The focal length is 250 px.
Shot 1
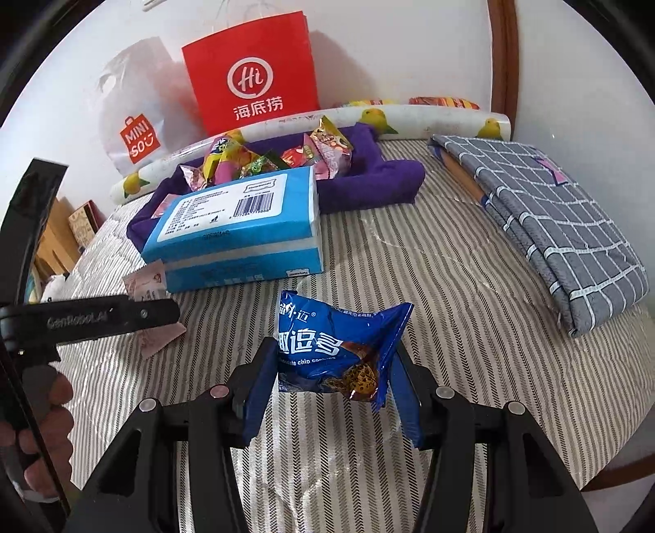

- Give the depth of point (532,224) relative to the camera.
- About 16.7 centimetres.
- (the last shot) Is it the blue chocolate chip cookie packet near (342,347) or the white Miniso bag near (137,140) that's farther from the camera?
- The white Miniso bag.
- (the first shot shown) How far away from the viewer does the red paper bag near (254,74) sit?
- About 31.8 centimetres.
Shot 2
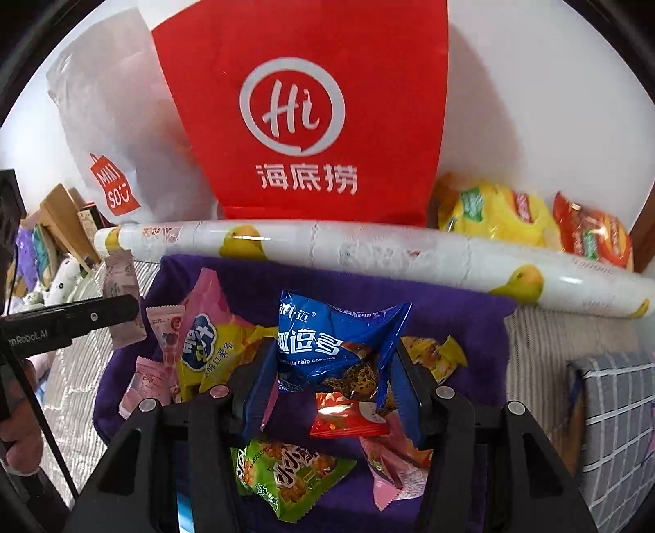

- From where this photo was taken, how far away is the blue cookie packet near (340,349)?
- About 10.1 centimetres.
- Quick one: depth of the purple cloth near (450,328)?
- About 18.6 centimetres.
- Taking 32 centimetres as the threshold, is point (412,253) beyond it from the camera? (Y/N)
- N.
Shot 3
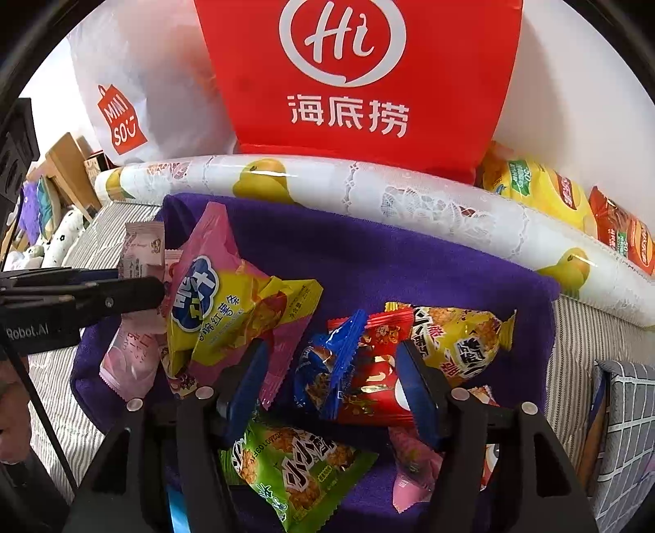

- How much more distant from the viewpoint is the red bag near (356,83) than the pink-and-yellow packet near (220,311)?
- About 2.5 centimetres.
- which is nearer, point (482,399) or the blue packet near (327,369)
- Point (482,399).
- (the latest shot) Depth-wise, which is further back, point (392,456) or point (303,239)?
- Point (303,239).
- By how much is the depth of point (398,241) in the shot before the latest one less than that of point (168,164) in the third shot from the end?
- 18.5 centimetres.
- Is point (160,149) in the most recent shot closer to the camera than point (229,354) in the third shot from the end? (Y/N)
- N.
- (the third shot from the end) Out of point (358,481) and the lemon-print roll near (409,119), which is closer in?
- Point (358,481).
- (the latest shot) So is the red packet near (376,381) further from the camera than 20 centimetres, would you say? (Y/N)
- N.
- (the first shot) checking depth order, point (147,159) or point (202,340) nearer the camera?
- Point (202,340).
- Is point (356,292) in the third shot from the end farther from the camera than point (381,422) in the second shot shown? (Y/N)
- Y.
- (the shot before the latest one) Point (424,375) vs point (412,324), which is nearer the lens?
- Point (424,375).
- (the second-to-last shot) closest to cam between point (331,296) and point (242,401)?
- Point (242,401).
